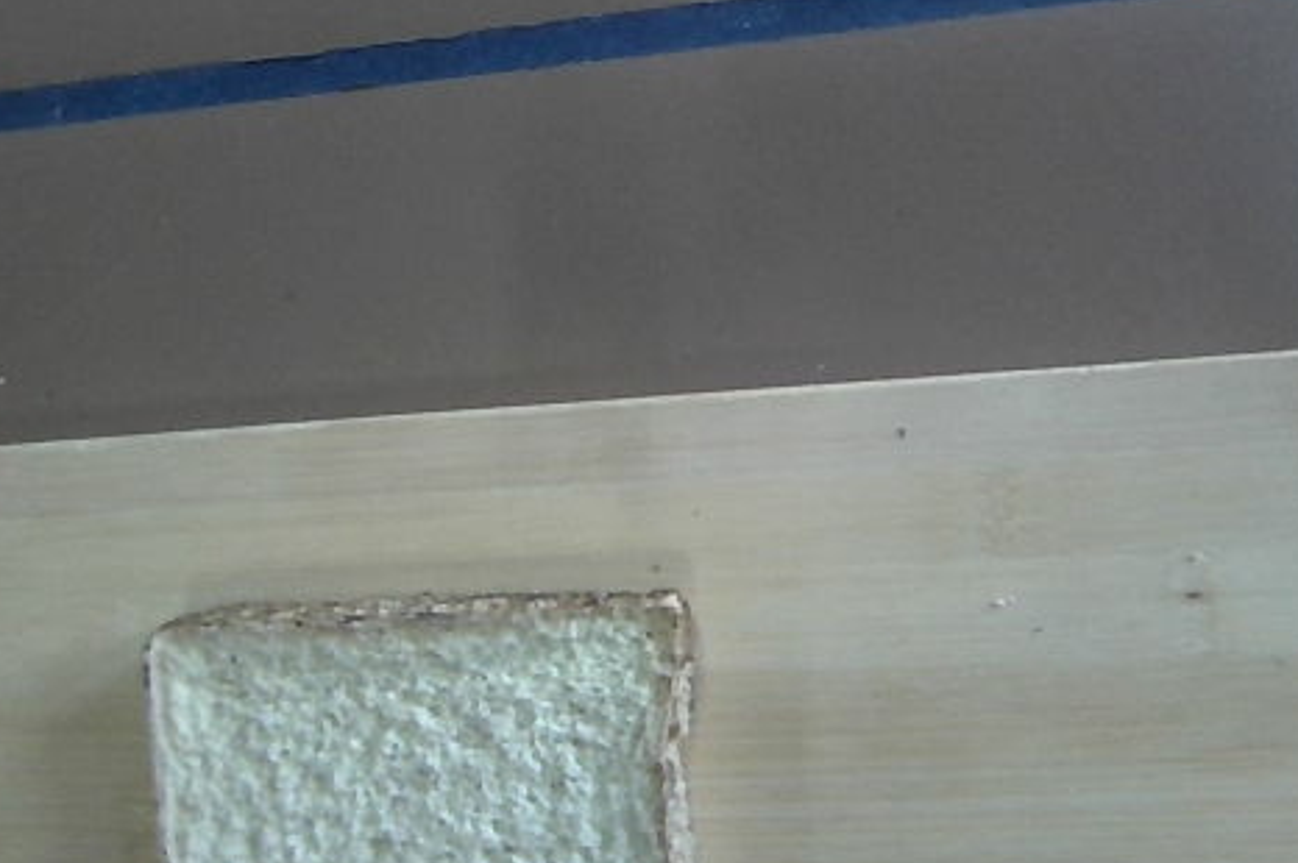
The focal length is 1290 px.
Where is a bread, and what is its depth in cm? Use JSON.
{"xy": [419, 769], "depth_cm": 25.6}
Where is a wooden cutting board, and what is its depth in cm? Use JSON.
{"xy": [1040, 638], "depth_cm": 24.7}
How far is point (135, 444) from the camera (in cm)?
28.2
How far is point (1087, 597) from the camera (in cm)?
24.6
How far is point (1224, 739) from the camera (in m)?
0.240
